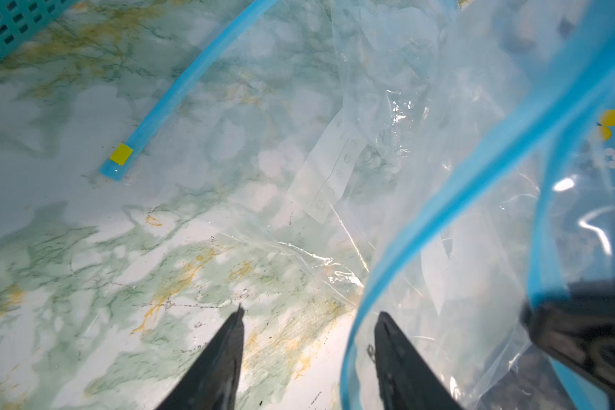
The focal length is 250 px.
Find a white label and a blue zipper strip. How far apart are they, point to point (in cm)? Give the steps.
White label: at (320, 182), depth ≈ 27.9 cm
Blue zipper strip: at (111, 170), depth ≈ 19.3 cm
Offset across the image ≈ 16.5 cm
Depth offset = 27.9 − 19.3 = 8.6 cm
Straight-line distance = √(offset across the image² + depth offset²) = √(16.5² + 8.6²) = 18.6 cm
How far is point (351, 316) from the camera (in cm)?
27.5
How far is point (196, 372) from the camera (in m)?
0.07
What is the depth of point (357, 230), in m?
0.29
